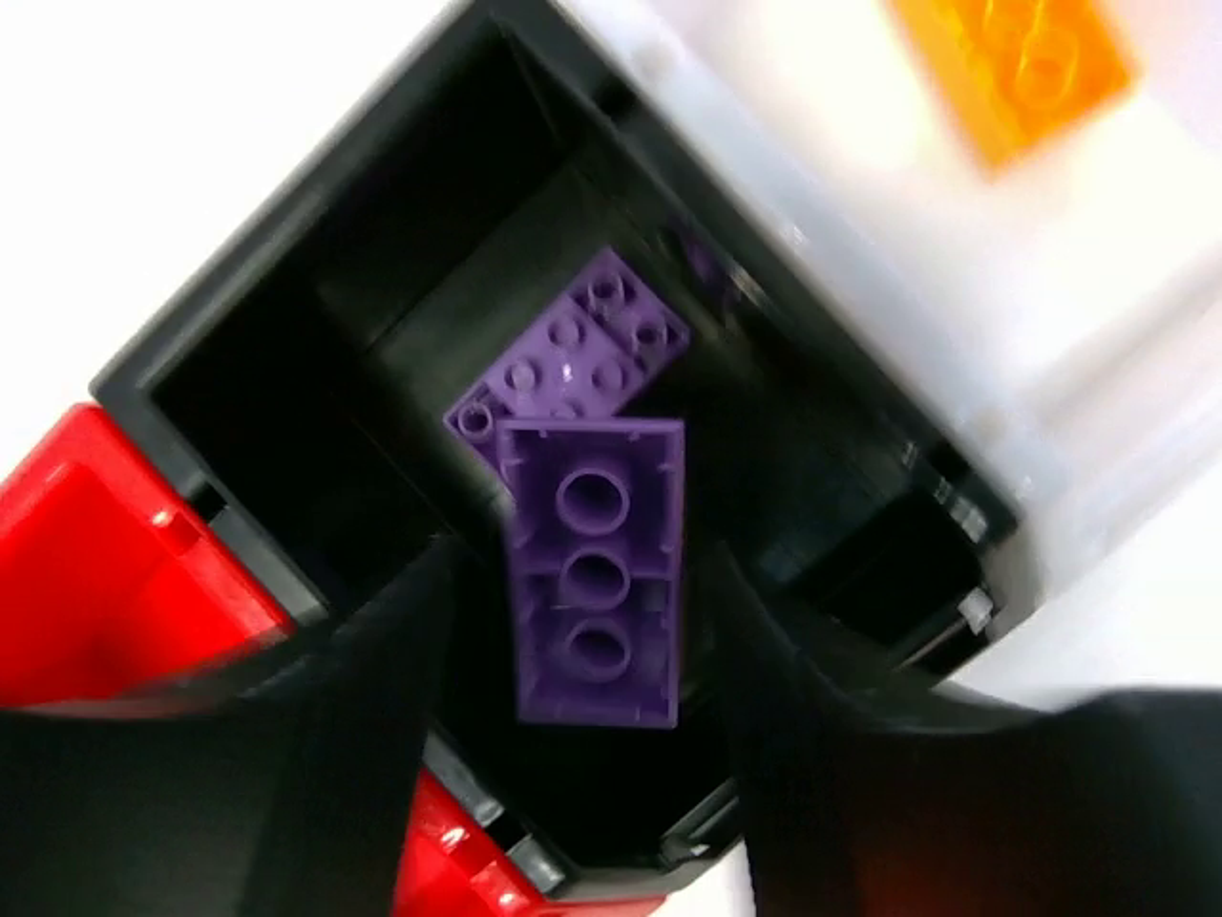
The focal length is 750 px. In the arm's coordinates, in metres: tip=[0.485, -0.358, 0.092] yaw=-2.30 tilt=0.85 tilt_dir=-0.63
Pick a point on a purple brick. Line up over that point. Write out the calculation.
Purple brick: pixel (596, 526)
Going straight down, the gripper lands at: (578, 551)
Error right in the image ~ 0.005 m
Error up in the image ~ 0.007 m
Image right, in the arm's axes = (cos(yaw), sin(yaw)) = (cos(-2.30), sin(-2.30)) = (-0.666, -0.746)
Image up, in the arm's axes = (-sin(yaw), cos(yaw)) = (0.746, -0.666)
Move = error right * image right + error up * image up = 0.005 * (-0.666, -0.746) + 0.007 * (0.746, -0.666) = (0.002, -0.008) m
New position = tip + move = (0.485, -0.358) + (0.002, -0.008) = (0.487, -0.366) m
Length of the move = sqrt(0.002**2 + (-0.008)**2) = 0.008 m
Lined up to begin with (within 0.02 m)? 0.008 < 0.02, so yes
